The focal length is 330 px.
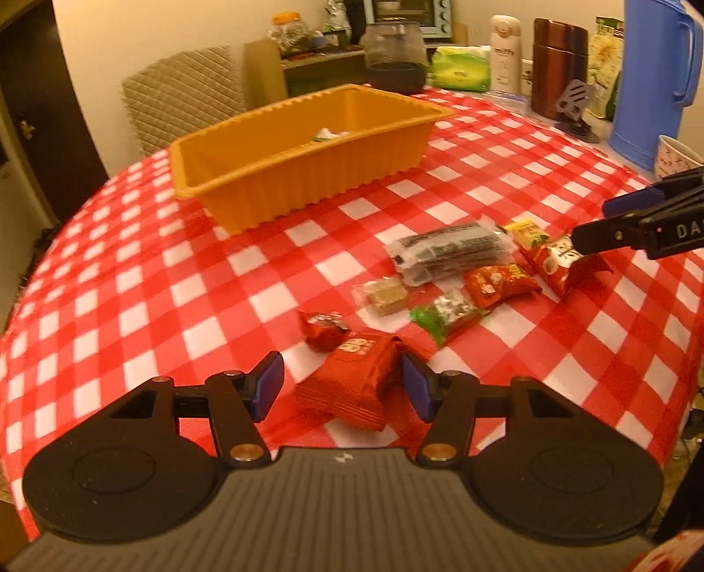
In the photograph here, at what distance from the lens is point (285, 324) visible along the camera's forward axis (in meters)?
0.208

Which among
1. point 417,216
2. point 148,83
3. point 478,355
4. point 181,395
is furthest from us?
point 148,83

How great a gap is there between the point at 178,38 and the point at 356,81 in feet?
2.816

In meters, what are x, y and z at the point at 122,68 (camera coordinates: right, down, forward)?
(-0.873, -0.831, 0.875)

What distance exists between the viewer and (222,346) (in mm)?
200

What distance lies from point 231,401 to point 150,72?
1213mm

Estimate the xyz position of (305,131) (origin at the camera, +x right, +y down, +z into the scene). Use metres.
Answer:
(-0.052, -0.200, 0.414)

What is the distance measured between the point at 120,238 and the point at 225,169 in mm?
160

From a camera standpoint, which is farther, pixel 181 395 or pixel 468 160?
pixel 468 160

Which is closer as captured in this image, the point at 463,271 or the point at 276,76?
the point at 463,271

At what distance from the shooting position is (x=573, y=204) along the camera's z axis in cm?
26.4

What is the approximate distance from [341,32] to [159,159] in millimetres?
954

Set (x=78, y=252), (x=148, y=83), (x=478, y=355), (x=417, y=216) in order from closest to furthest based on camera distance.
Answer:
(x=478, y=355), (x=417, y=216), (x=78, y=252), (x=148, y=83)

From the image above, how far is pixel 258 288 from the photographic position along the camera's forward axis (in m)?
0.234

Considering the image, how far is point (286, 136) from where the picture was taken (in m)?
0.406

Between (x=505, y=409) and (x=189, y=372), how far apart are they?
0.180 metres

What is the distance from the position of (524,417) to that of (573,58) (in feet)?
2.055

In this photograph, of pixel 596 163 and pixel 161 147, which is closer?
pixel 596 163

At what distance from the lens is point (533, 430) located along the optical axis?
0.198 ft

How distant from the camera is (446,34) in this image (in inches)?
44.36

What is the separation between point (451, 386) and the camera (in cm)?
9.2

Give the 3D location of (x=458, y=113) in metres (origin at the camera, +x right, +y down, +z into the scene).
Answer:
(0.189, -0.271, 0.467)

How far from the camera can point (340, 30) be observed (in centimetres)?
107.2
